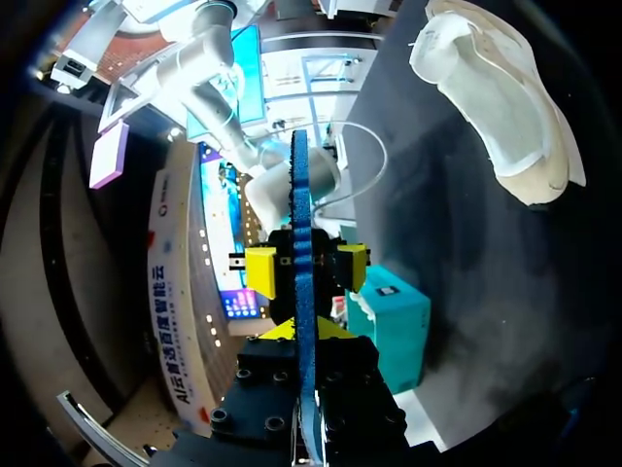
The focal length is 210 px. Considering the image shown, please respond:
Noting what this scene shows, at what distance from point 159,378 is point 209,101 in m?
6.73

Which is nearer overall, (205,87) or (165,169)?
(205,87)

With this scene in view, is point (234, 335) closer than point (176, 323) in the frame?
No

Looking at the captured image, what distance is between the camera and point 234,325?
625.3cm

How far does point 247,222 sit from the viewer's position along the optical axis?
19.962 ft

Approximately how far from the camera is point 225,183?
586.1 cm

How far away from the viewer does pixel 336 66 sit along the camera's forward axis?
2353 mm

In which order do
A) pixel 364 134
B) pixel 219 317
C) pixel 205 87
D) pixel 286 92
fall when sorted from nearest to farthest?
pixel 205 87, pixel 364 134, pixel 286 92, pixel 219 317

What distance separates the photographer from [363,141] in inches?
26.89

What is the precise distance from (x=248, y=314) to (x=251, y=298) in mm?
621

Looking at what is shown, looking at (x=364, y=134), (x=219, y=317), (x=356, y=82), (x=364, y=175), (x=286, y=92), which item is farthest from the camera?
(x=219, y=317)

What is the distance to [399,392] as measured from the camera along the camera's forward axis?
1.350 ft

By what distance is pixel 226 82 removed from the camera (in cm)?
119.8

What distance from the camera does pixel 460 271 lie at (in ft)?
0.94

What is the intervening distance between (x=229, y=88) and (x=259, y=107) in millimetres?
337

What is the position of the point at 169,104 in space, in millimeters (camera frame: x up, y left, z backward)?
(2399, 2509, -2462)

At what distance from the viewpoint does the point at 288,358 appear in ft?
0.23

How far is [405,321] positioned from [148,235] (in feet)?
19.54

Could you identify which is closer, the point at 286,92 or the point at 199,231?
the point at 286,92

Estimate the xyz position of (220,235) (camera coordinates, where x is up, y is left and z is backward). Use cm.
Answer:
(7.3, 279.9, -604.7)

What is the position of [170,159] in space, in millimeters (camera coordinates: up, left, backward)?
(2199, 3855, -4463)

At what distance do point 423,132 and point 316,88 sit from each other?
357.4cm

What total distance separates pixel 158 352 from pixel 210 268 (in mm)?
3209
